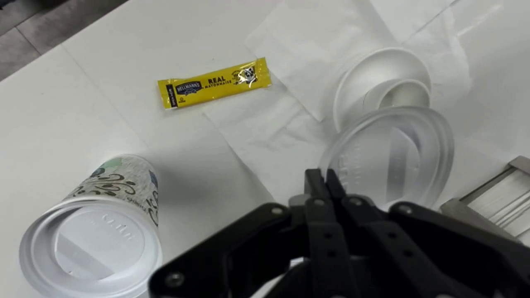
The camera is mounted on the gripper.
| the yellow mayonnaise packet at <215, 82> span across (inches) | 1.0 |
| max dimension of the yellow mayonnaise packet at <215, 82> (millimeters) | 111 |
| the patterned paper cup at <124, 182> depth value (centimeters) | 25.0 |
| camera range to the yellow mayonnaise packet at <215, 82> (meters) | 0.303 |
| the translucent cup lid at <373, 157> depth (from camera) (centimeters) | 19.1 |
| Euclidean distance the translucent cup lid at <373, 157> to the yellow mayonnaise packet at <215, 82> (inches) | 7.0 |
